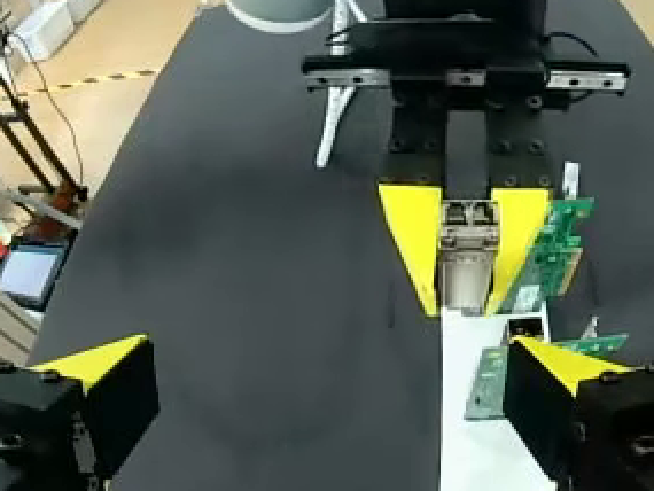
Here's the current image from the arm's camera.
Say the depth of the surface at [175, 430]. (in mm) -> roughly 342 millimetres
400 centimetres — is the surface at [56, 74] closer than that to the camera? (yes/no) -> yes
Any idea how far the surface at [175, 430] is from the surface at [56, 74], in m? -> roughly 2.673 metres
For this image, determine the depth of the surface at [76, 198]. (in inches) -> roughly 63.4 inches
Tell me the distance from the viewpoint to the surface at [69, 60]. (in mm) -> roughly 2382 millimetres
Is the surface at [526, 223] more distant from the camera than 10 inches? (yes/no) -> no
